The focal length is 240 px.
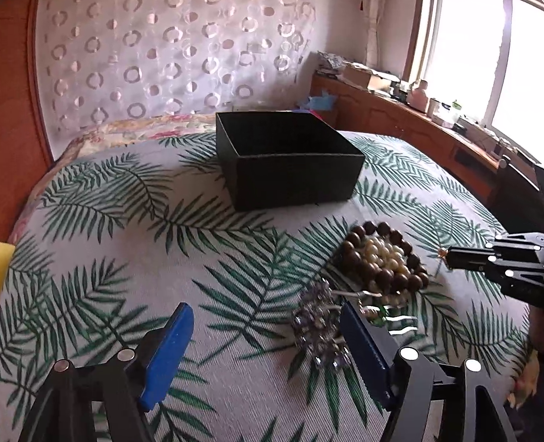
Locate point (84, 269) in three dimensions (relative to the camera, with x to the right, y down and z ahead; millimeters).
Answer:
(-151, 35, 151)

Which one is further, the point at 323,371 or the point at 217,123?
the point at 217,123

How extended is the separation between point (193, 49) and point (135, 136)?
1076 mm

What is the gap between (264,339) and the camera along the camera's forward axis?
135mm

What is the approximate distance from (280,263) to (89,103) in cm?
218.3

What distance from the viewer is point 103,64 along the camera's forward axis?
4.176ft

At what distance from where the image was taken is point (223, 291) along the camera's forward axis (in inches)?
6.21

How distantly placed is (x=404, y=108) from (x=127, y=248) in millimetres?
1656

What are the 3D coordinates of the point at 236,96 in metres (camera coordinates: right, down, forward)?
(-0.307, -1.107, 1.949)

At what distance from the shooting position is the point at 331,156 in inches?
8.25

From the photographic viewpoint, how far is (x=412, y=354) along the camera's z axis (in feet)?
0.202

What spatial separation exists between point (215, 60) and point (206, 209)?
2006mm

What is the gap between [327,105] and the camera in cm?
182.3

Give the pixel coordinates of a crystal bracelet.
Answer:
[318, 329]

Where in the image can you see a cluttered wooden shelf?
[407, 103]

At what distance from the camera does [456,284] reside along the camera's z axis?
184mm

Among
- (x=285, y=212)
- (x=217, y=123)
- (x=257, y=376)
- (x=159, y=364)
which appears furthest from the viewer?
(x=217, y=123)

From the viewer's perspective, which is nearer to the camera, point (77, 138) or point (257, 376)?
point (257, 376)

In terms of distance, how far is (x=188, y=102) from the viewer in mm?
1822

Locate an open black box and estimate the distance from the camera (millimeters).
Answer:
(288,163), 200 millimeters
